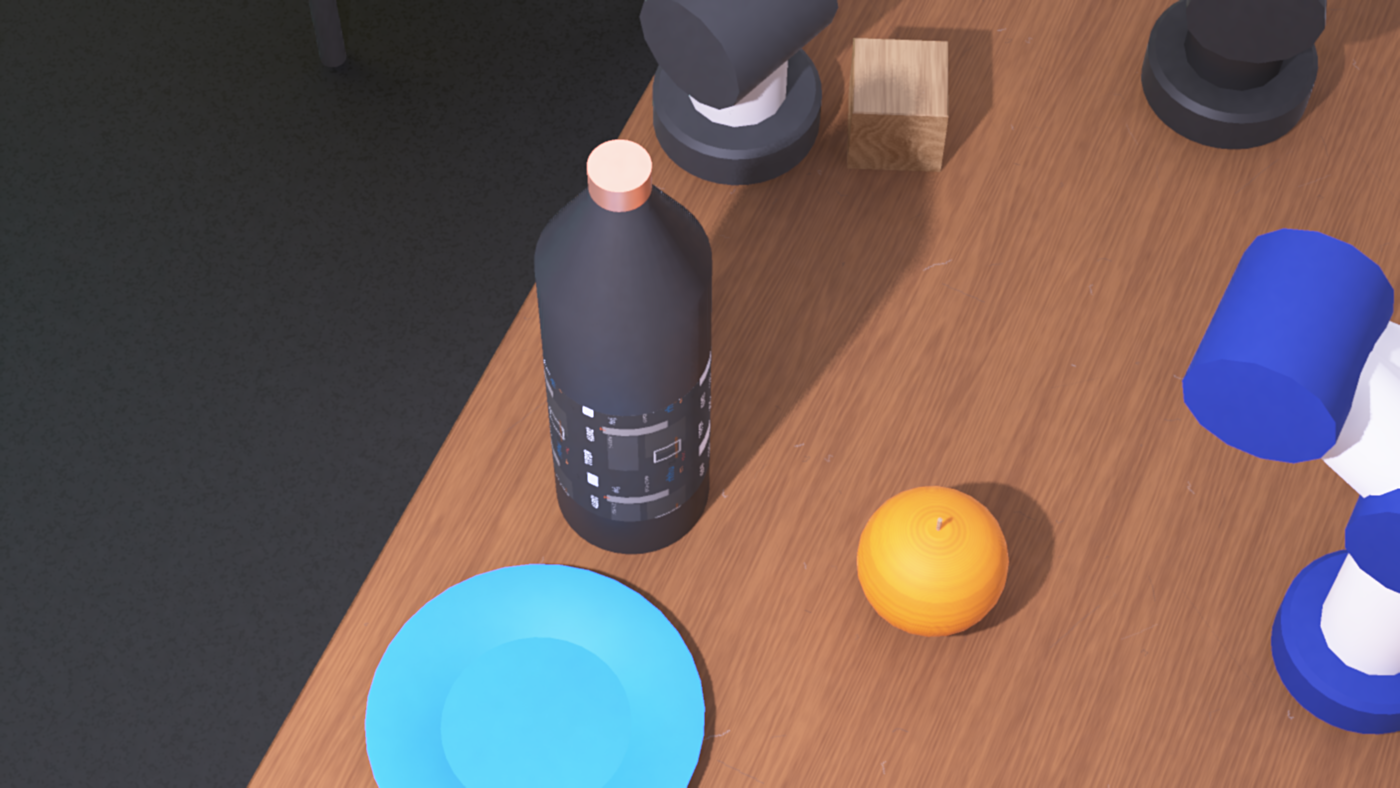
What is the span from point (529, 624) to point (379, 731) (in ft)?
0.337

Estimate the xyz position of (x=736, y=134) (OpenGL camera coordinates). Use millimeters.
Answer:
(22, 158, -1508)

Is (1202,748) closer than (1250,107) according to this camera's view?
Yes

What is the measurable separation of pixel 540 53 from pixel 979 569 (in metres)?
1.440

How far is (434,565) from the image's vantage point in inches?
54.97

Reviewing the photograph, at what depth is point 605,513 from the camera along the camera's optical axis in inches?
53.64

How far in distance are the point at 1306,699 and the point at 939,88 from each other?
16.73 inches

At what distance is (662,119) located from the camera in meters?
1.517

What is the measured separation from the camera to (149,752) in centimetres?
223.9

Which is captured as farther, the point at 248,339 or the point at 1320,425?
the point at 248,339

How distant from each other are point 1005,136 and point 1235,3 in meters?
0.176

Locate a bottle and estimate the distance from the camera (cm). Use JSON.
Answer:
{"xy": [627, 356], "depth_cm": 121.8}

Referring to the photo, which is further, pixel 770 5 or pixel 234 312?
pixel 234 312

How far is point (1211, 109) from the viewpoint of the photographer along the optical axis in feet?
4.984

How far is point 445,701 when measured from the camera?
1.349 m

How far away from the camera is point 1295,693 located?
1.348 meters

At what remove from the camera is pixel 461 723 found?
134.3 cm

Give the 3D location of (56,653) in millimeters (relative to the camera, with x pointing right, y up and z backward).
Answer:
(-594, -240, -2288)
